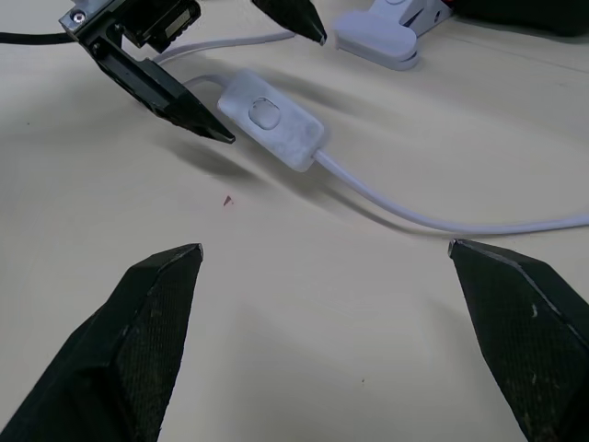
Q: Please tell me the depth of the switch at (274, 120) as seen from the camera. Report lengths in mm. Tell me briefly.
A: The estimated depth of the switch at (274, 120) from the camera is 174 mm.
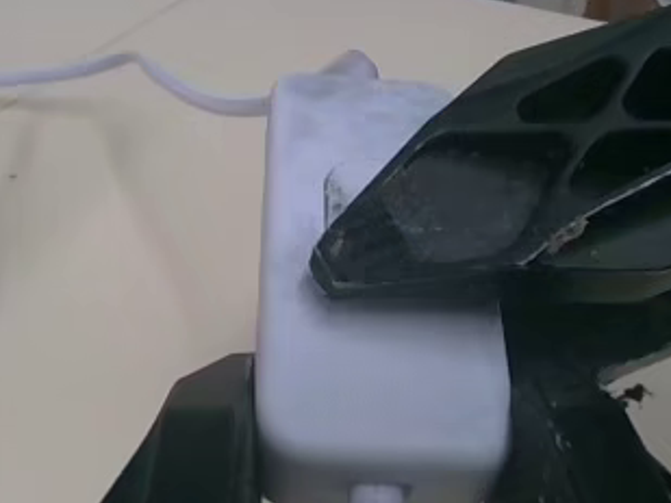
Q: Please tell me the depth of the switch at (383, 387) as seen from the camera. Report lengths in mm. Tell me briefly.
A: The estimated depth of the switch at (383, 387) from the camera is 78 mm.
